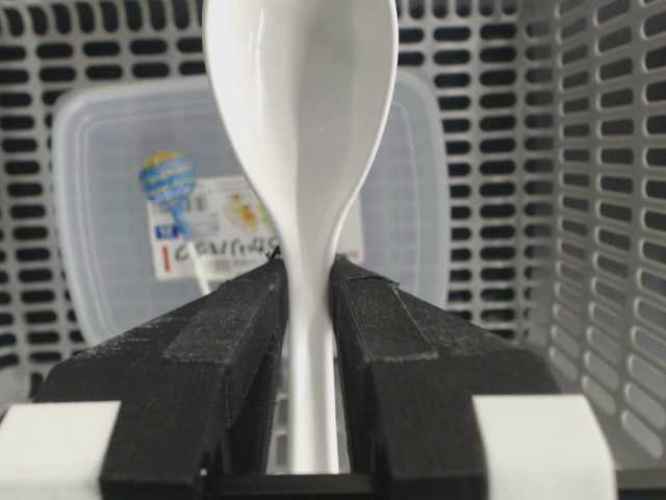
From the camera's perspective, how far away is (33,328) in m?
0.401

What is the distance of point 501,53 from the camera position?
415mm

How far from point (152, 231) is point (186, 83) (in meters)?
0.081

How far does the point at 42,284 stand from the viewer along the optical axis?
1.308 feet

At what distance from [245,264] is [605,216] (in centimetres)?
20.2

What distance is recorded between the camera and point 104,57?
1.235ft

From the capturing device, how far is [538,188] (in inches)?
16.84

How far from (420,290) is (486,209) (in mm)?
99

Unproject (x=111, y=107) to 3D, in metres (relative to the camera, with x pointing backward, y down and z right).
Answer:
(-0.352, -0.073, -0.111)

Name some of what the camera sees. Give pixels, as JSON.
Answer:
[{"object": "chinese spoon", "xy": [303, 116]}]

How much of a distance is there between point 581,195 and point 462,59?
0.112 meters

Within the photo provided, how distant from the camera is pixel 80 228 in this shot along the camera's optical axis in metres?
0.359

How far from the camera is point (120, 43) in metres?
0.377

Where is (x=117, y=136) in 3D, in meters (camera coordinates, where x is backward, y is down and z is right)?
(-0.354, -0.058, -0.109)

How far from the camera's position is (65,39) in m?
0.378

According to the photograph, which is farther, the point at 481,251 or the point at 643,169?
the point at 481,251
